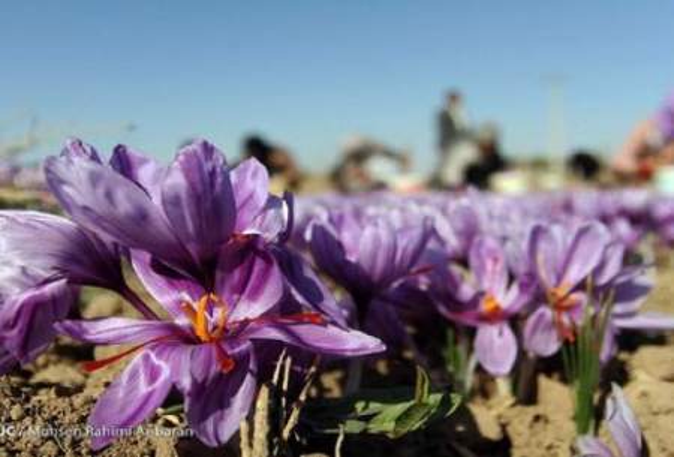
Give the 3D distance separating the red saffron stigma seen at x=108, y=360 and the purple petal seen at x=111, y=206. Answer: Around 3.5 cm
